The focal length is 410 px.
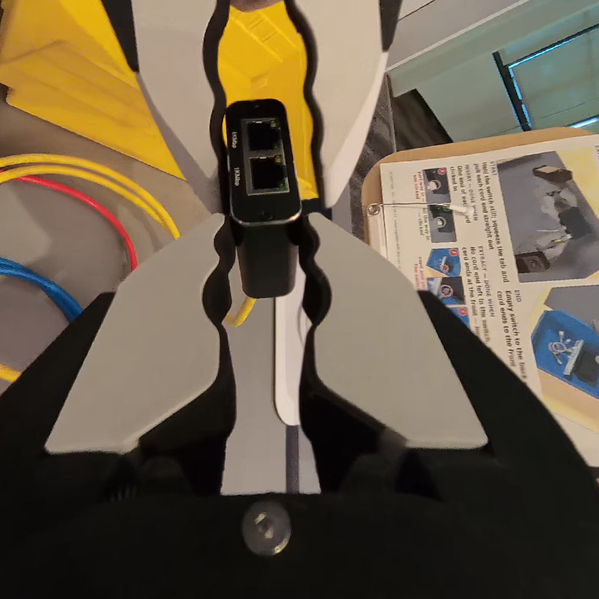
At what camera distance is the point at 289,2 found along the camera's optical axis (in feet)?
0.38

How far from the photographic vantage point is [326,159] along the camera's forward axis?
0.13 m

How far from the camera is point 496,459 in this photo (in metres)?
0.07

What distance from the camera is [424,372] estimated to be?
0.08 meters

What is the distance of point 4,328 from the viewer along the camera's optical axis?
0.842 feet

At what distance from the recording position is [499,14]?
2642 millimetres

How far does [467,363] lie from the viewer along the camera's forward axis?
8.2 cm

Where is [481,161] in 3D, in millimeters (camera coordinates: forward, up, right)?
(411, 144, 183)

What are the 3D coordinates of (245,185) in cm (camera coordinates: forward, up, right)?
(12.2, 3.6, -1.7)

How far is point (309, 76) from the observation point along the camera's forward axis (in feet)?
0.42

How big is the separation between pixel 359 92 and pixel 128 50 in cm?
7.4

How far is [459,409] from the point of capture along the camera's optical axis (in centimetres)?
7.4

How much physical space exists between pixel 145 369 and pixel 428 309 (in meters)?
0.06

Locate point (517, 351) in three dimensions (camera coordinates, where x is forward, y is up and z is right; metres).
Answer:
(0.373, -0.040, 0.184)
